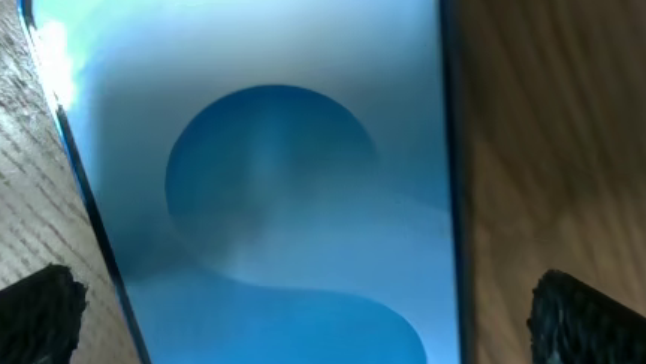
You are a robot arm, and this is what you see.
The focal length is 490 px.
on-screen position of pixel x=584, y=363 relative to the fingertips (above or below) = below
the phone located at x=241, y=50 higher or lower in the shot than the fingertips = higher
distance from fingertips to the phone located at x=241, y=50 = 5.0 centimetres
